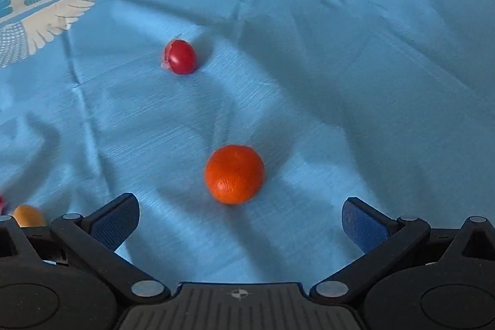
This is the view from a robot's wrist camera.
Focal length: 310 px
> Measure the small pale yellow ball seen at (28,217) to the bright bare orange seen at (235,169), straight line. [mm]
143
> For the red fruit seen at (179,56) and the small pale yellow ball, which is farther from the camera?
red fruit
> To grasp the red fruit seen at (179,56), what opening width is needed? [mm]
29
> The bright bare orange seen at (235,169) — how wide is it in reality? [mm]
35
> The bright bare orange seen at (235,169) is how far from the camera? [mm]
176
